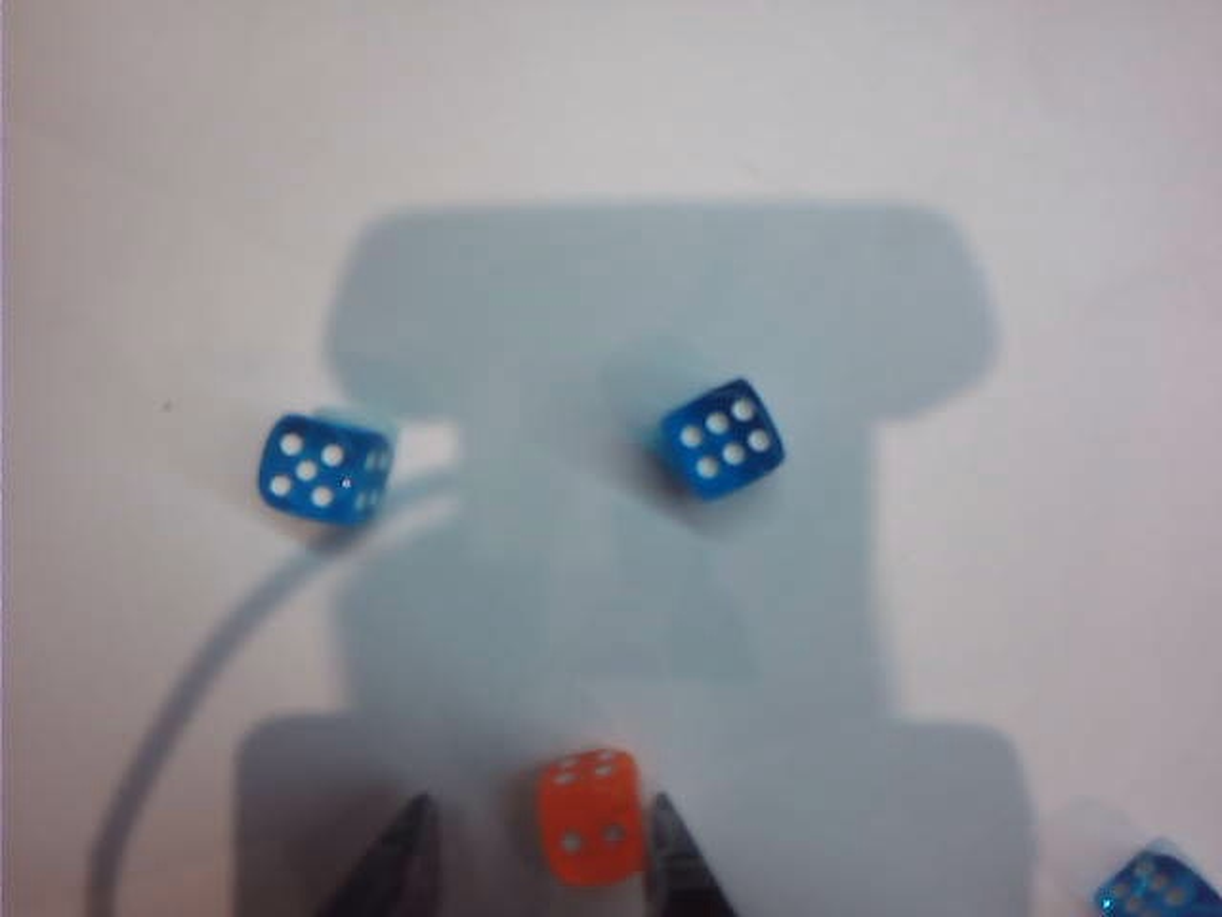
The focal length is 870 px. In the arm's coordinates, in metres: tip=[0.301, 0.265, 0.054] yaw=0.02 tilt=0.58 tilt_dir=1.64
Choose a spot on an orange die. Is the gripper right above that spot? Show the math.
Orange die: pixel (592, 826)
Going straight down, the gripper lands at: (551, 765)
Error right in the picture ≈ 0.006 m
Error up in the picture ≈ -0.006 m
Picture right, in the arm's axes = (cos(yaw), sin(yaw)) = (cos(0.02), sin(0.02)) = (1.000, 0.020)
Picture up, in the arm's axes = (-sin(yaw), cos(yaw)) = (-0.020, 1.000)
Move = error right * picture right + error up * picture up = 0.006 * (1.000, 0.020) + (-0.006) * (-0.020, 1.000) = (0.006, -0.006) m
Target = tip + move = (0.301, 0.265) + (0.006, -0.006) = (0.307, 0.259) m
Length of the move = sqrt(0.006^2 + (-0.006)^2) = 0.008 m
Lined up (within 0.02 m)? 0.008 < 0.02, so yes
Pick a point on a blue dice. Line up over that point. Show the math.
Blue dice: pixel (718, 440)
Going straight down, the gripper lands at: (551, 765)
Error right in the picture ≈ 0.020 m
Error up in the picture ≈ 0.040 m
Picture right, in the arm's axes = (cos(yaw), sin(yaw)) = (cos(0.02), sin(0.02)) = (1.000, 0.020)
Picture up, in the arm's axes = (-sin(yaw), cos(yaw)) = (-0.020, 1.000)
Move = error right * picture right + error up * picture up = 0.020 * (1.000, 0.020) + 0.040 * (-0.020, 1.000) = (0.019, 0.040) m
Target = tip + move = (0.301, 0.265) + (0.019, 0.040) = (0.320, 0.305) m
Length of the move = sqrt(0.019^2 + 0.040^2) = 0.044 m
Lined up to begin with (within 0.02 m)? 0.044 >= 0.02, so no
